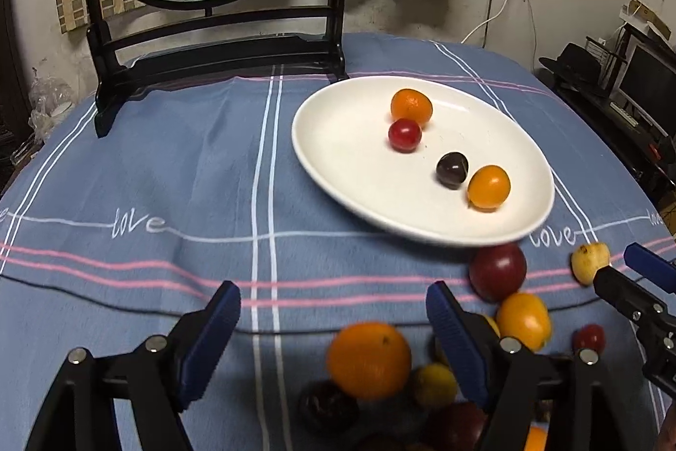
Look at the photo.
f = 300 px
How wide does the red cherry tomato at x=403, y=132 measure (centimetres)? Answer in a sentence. Edge to edge, the red cherry tomato at x=403, y=132 spans 3.1 centimetres.
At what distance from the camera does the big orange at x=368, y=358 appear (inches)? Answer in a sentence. From the lens, the big orange at x=368, y=358 is about 5.1 inches away.
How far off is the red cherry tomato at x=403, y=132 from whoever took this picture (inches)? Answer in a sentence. The red cherry tomato at x=403, y=132 is at a depth of 10.4 inches.
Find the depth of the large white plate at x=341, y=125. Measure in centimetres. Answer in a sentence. Seen from the camera, the large white plate at x=341, y=125 lies at a depth of 29.8 centimetres.
